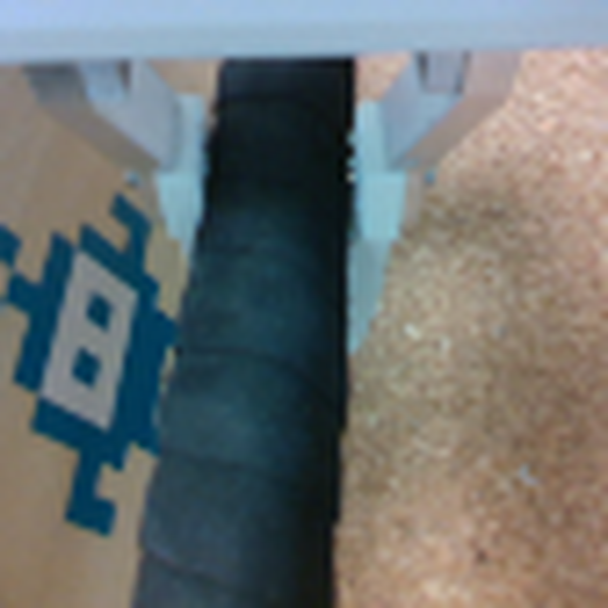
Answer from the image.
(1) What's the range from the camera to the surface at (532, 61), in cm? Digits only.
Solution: 32.4
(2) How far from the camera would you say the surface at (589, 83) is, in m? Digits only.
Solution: 0.307
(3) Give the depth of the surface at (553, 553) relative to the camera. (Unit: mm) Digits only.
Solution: 232
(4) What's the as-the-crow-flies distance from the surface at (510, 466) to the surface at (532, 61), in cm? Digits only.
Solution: 17.5
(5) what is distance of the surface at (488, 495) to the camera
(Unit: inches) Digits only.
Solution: 9.8
